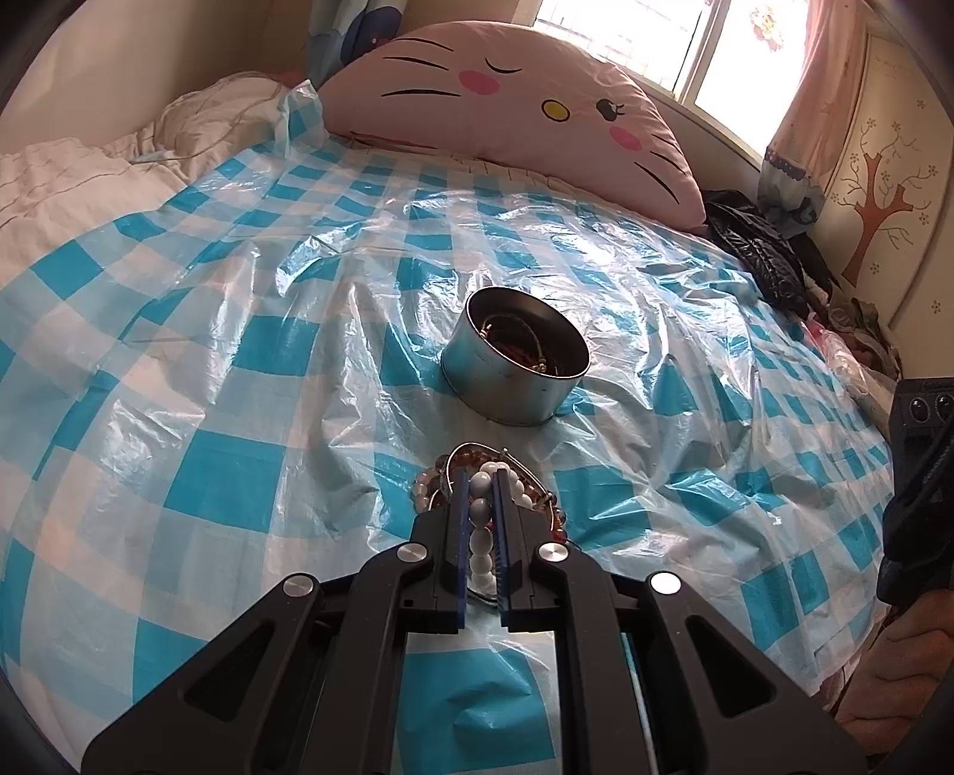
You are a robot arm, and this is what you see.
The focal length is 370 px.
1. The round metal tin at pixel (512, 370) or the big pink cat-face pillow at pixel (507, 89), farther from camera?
big pink cat-face pillow
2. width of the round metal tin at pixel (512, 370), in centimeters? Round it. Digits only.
9
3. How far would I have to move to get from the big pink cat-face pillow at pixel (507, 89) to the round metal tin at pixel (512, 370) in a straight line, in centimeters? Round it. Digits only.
82
